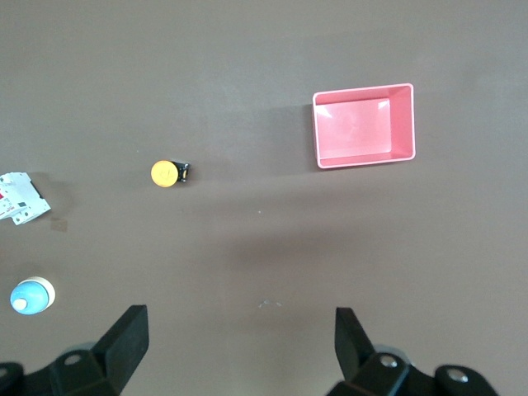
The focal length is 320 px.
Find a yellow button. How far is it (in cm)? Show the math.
Position in the image: (163, 172)
Opposite edges: (151, 173), (177, 173)
Size in pixels = 177 - 151 = 26 px
True size: about 3.9 cm
Distance = focal length * true size / size in pixels = 320 * 3.9 / 26 = 48.0 cm
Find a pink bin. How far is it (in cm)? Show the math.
Position in the image: (364, 125)
Opposite edges: (314, 131), (413, 121)
Size in pixels = sqrt((413 - 314)^2 + (131 - 121)^2) = 100 px
True size: about 15.1 cm
Distance = focal length * true size / size in pixels = 320 * 15.1 / 100 = 48.3 cm
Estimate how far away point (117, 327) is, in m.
0.126
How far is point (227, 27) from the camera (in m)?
0.505
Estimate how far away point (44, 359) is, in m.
0.604
